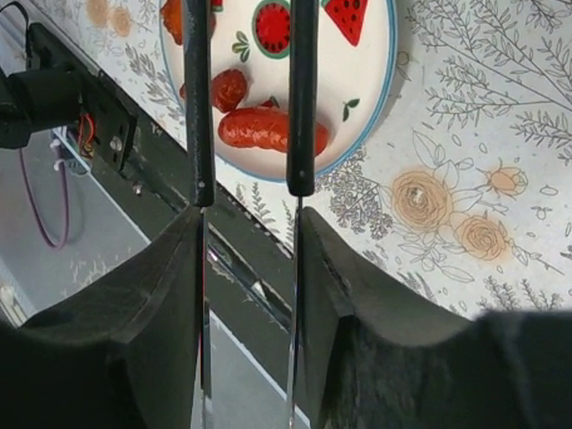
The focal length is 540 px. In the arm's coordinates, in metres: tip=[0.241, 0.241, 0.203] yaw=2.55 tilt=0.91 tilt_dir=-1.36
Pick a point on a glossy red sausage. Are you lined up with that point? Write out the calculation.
Glossy red sausage: at (255, 127)
Spot straight below the gripper: (506, 100)
Gap right in the image ≈ -0.149 m
Gap up in the image ≈ -0.034 m
Image right, in the arm's axes = (cos(yaw), sin(yaw)) = (cos(2.55), sin(2.55)) = (-0.830, 0.558)
Image up, in the arm's axes = (-sin(yaw), cos(yaw)) = (-0.558, -0.830)
Move = gap right × image right + gap up × image up = -0.149 × (-0.830, 0.558) + (-0.034) × (-0.558, -0.830) = (0.143, -0.055) m
Target = tip + move = (0.241, 0.241) + (0.143, -0.055) = (0.384, 0.186) m
Distance to move = √(0.143² + (-0.055)²) = 0.153 m
Lined up (within 0.02 m)? 0.153 ≥ 0.02, so no
